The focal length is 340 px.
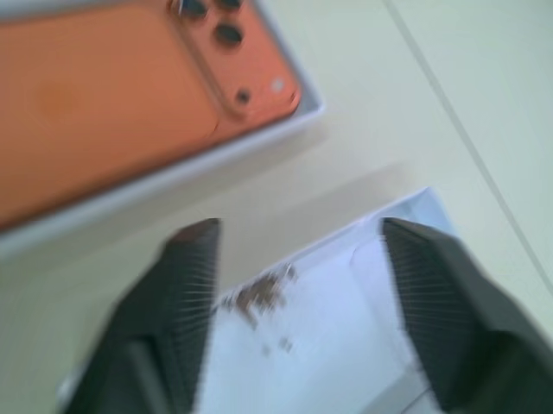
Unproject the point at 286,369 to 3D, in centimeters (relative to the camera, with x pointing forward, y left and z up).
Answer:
(16.6, -0.7, -8.0)

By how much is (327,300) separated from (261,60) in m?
0.133

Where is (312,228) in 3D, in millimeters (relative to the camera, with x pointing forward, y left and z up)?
(193, -23, -13)

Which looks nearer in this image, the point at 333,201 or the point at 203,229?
the point at 203,229

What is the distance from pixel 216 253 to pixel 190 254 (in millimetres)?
20

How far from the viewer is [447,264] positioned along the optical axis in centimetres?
7.0

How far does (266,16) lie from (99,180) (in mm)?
140

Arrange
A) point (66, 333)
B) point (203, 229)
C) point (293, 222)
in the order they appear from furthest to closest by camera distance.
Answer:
point (293, 222) > point (66, 333) > point (203, 229)

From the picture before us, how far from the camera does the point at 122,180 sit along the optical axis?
146 mm

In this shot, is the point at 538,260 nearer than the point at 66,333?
No

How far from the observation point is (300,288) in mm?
180

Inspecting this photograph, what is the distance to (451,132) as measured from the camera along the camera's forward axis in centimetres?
26.1

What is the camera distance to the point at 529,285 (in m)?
0.246

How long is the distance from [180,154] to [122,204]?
36mm

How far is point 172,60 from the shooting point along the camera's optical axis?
166mm

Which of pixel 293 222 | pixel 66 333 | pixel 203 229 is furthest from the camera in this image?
pixel 293 222

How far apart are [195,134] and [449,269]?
0.408ft

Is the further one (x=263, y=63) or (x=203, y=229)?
(x=263, y=63)

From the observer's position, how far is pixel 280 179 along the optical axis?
0.194 m

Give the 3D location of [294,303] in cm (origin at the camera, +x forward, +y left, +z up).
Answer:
(17.6, -1.1, -5.0)

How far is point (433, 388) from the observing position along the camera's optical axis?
0.073m

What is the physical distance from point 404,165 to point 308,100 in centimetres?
8.3

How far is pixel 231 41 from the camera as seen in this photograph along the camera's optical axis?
0.174 metres
